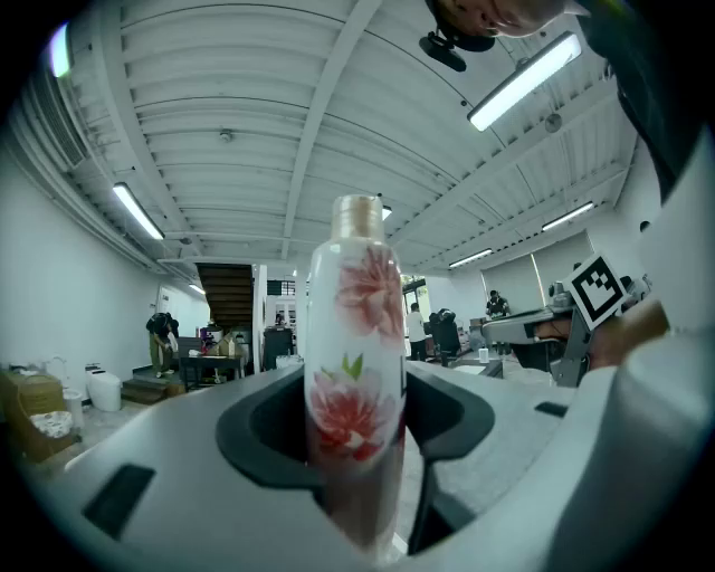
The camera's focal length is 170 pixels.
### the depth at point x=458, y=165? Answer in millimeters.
About 1622 millimeters.

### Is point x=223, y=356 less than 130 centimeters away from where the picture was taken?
no

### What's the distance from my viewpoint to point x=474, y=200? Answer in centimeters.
Maybe 224.3 centimeters.

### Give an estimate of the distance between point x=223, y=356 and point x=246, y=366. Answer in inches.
About 26.6 inches, straight-line.

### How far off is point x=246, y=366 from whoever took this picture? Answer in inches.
I'd estimate 112.5 inches.

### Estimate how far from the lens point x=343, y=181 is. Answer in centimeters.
Close to 185.8 centimeters.

